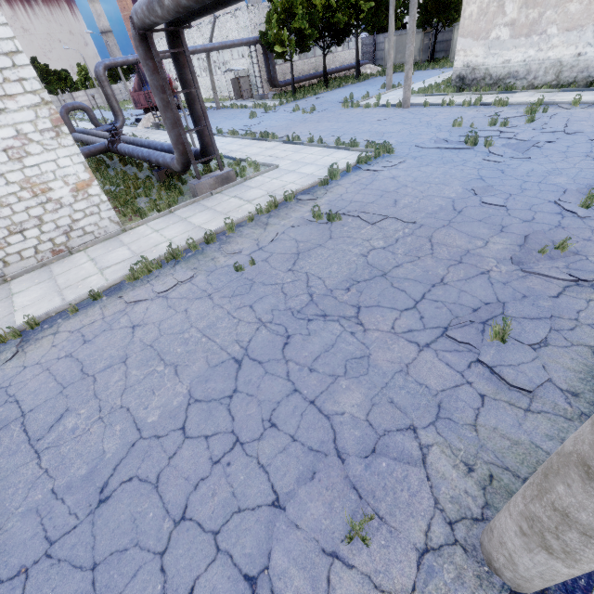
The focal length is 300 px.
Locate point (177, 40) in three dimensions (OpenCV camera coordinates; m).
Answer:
(-3.72, -8.01, 9.27)

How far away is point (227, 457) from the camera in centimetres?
375

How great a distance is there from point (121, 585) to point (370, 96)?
2849cm

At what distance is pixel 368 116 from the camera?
18359 millimetres

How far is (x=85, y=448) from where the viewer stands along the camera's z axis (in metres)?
4.12

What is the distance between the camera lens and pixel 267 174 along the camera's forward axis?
12.3 m

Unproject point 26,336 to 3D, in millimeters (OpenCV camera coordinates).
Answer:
(-5725, 835, 6285)

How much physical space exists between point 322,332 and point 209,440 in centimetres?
238

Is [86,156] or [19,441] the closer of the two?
[19,441]

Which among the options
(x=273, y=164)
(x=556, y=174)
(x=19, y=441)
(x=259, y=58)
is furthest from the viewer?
(x=259, y=58)

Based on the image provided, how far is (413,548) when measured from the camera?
282 cm

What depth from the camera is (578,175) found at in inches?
323

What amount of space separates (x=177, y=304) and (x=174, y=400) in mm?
2417

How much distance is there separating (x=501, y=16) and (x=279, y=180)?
17136 millimetres

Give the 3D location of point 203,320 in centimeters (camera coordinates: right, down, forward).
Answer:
(-183, 47, 584)

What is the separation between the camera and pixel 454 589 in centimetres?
259

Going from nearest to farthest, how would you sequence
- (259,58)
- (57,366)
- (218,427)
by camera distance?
(218,427), (57,366), (259,58)

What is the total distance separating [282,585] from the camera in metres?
2.75

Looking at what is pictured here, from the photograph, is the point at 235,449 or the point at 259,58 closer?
the point at 235,449

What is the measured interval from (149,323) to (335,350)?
3816 millimetres

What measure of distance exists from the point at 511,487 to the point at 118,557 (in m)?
4.18

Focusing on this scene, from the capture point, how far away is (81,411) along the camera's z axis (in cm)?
461
